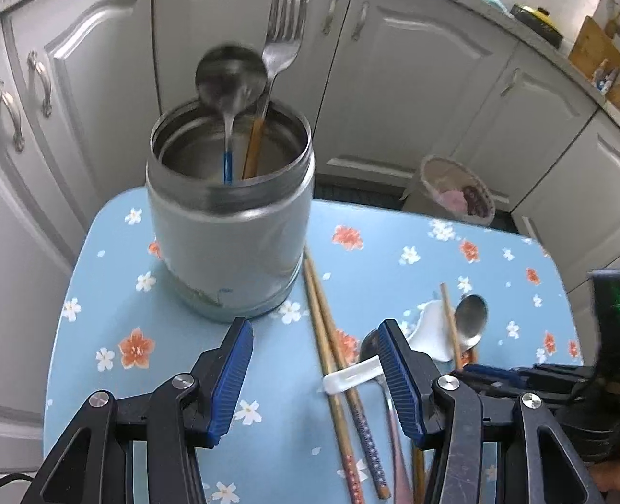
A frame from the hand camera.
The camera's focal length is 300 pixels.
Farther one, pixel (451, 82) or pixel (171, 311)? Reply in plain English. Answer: When pixel (451, 82) and pixel (171, 311) are compared by camera distance, the farther is pixel (451, 82).
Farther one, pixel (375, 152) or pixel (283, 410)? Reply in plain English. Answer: When pixel (375, 152) and pixel (283, 410) are compared by camera distance, the farther is pixel (375, 152).
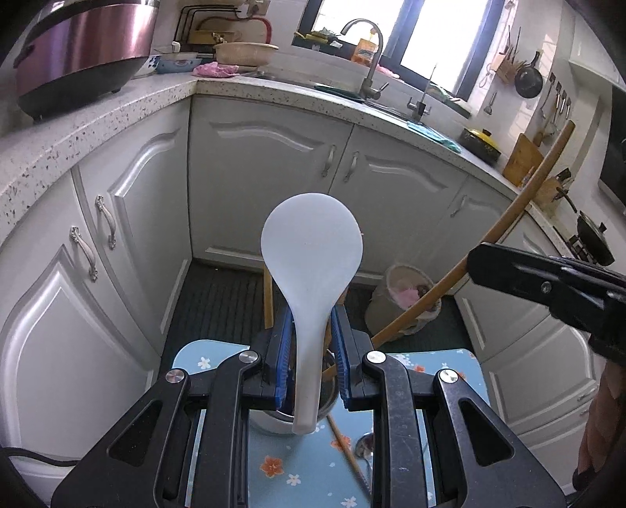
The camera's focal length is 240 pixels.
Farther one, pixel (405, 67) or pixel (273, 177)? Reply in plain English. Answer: When pixel (405, 67) and pixel (273, 177) are compared by camera distance, the farther is pixel (405, 67).
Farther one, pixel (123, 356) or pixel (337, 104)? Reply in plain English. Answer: When pixel (123, 356) and pixel (337, 104) are compared by camera distance, the farther is pixel (337, 104).
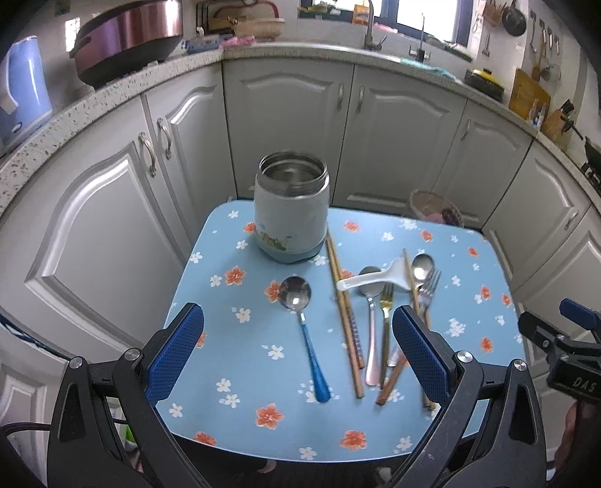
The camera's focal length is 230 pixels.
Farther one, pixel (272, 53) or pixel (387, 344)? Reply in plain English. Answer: When pixel (272, 53) and pixel (387, 344) are compared by camera distance, the farther is pixel (272, 53).
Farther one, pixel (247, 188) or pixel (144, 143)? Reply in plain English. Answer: When pixel (247, 188) and pixel (144, 143) are compared by camera distance, the farther is pixel (247, 188).
